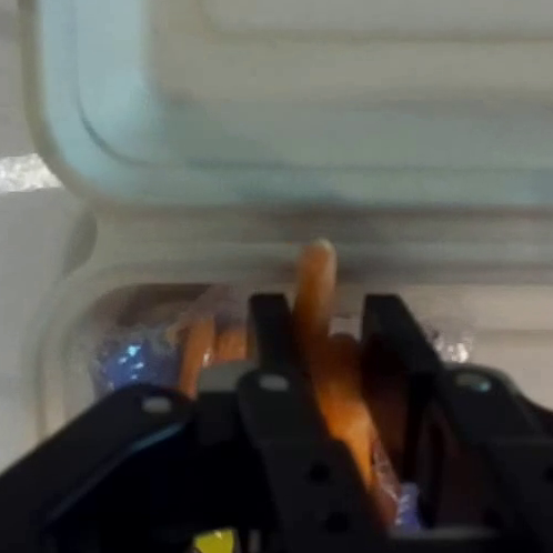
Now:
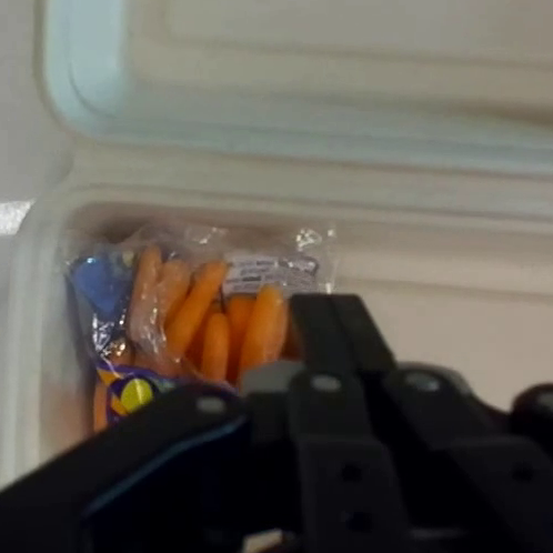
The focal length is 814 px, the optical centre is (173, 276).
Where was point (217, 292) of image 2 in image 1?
hidden
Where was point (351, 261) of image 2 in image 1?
[475, 311]
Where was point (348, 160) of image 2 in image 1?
[495, 208]
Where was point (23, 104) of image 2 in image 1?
[9, 134]
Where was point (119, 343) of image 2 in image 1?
hidden
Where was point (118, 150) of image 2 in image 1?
[160, 216]
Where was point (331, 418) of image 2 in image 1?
on the gripper
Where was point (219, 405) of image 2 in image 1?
on the gripper
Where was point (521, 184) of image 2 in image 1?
out of view
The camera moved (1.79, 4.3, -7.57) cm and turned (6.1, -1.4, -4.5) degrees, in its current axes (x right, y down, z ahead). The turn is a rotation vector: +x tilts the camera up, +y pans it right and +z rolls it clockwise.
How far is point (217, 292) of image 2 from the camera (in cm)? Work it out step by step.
Match in image 1: hidden, so can't triangulate
Estimated depth: about 28.1 cm
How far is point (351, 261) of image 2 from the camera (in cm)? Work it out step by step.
Match in image 1: (475, 311)
Lens distortion: small
Corrected for the turn = (475, 311) rotated by (-6.1, 1.4, 4.5) degrees = (494, 424)
Shift in y = 424 - 261 = 163 px
Pixels from centre = 424 - 276 = 148 px
Depth = (focal length * move down - pixels from centre * move ahead) / shift = (814 * 4.3 - 148 * (-7.57)) / 163 = (3500.2 - (-1120.36)) / 163 = 4620.56 / 163 = 28.3 cm
